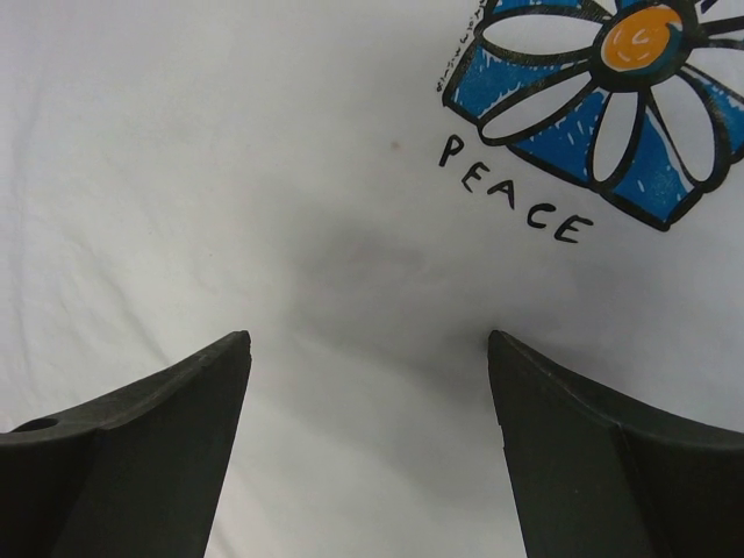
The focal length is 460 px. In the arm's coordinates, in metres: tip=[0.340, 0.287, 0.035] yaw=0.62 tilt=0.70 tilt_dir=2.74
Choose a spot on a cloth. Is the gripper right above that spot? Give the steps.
Cloth: pixel (360, 185)
Going straight down, the gripper lands at: (389, 323)
Gap right in the image: about -0.010 m
Gap up in the image: about 0.049 m
Image right, in the arm's axes = (cos(yaw), sin(yaw)) = (cos(0.62), sin(0.62)) = (0.814, 0.581)
Image up, in the arm's axes = (-sin(yaw), cos(yaw)) = (-0.581, 0.814)
Move = gap right * image right + gap up * image up = -0.010 * (0.814, 0.581) + 0.049 * (-0.581, 0.814) = (-0.037, 0.034) m
New position = tip + move = (0.340, 0.287) + (-0.037, 0.034) = (0.303, 0.321) m
Distance to move = sqrt((-0.037)^2 + 0.034^2) = 0.050 m
Lined up (within 0.02 m)? 0.050 >= 0.02, so no
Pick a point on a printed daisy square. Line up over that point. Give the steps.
Printed daisy square: pixel (610, 93)
Going straight down, the gripper lands at: (389, 323)
Gap right in the image: about 0.061 m
Gap up in the image: about 0.075 m
Image right, in the arm's axes = (cos(yaw), sin(yaw)) = (cos(0.62), sin(0.62)) = (0.814, 0.581)
Image up, in the arm's axes = (-sin(yaw), cos(yaw)) = (-0.581, 0.814)
Move = gap right * image right + gap up * image up = 0.061 * (0.814, 0.581) + 0.075 * (-0.581, 0.814) = (0.006, 0.096) m
New position = tip + move = (0.340, 0.287) + (0.006, 0.096) = (0.346, 0.383) m
Distance to move = sqrt(0.006^2 + 0.096^2) = 0.096 m
Lined up to begin with (within 0.02 m)? 0.096 >= 0.02, so no
